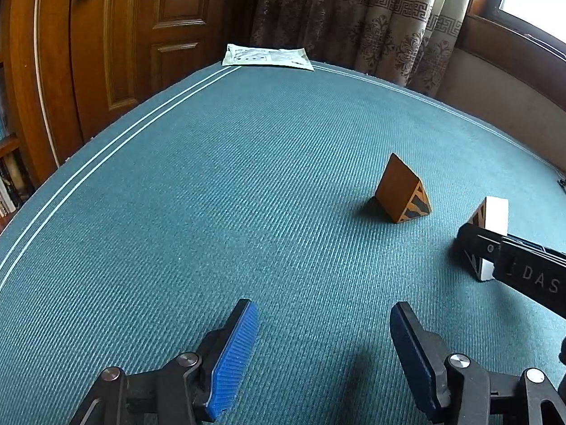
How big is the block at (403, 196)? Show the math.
Real size ≈ 4.2 cm
Edge pixels: (384, 170), (419, 217)
Size in the image = √((419 − 384)² + (217 − 170)²) = 59 px
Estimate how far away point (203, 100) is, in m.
0.259
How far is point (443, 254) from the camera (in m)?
0.180
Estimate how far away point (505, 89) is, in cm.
50.3
